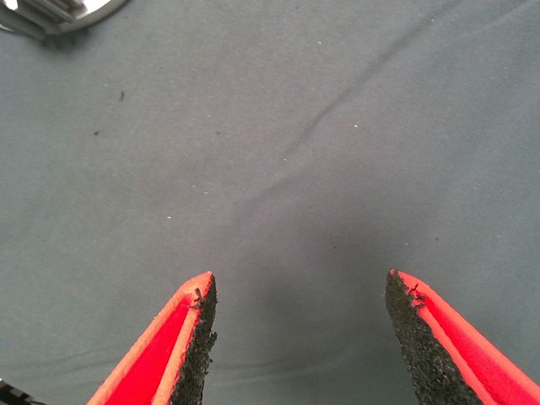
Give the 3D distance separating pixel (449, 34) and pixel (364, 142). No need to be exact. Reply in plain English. It's about 6 centimeters.
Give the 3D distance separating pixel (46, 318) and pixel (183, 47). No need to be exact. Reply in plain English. It's about 16 centimeters.
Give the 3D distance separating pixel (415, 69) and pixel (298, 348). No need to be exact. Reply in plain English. It's about 15 centimeters.
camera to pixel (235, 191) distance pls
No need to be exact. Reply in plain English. The depth is 16 centimeters.
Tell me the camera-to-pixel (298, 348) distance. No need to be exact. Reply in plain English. About 17 centimeters from the camera.
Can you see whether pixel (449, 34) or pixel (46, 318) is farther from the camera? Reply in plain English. The more distant is pixel (46, 318).
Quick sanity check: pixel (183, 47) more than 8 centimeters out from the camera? yep
